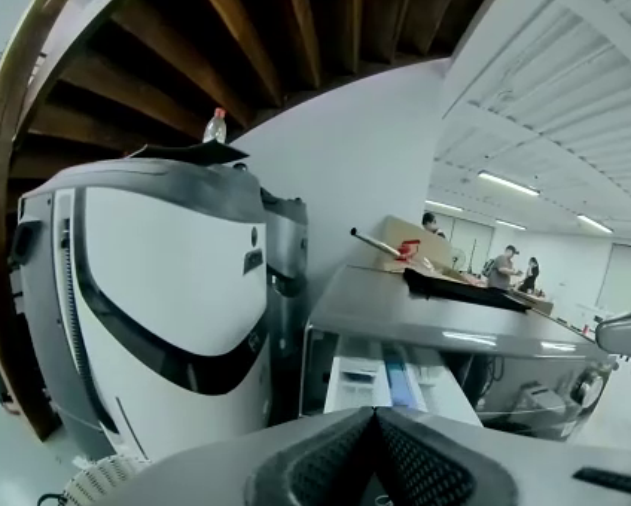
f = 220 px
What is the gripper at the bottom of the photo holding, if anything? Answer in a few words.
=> Nothing that can be seen.
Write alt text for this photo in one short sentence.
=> A wide-angle view from a gripper shows a white and grey robot beside a grey-topped counter in a bright room with people in the background.
From where the camera stands, is point (523, 429) or point (296, 174) closer?
=> Point (523, 429).
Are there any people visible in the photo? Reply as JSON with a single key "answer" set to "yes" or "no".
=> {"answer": "yes"}
From the camera, how far is point (328, 106)? Round it.
=> About 152 cm.
So how far away from us is point (311, 298) in this picture? Round it.
=> About 173 cm.
How far is the point at (395, 375) from where the picture was taken? Round it.
=> About 24 cm.
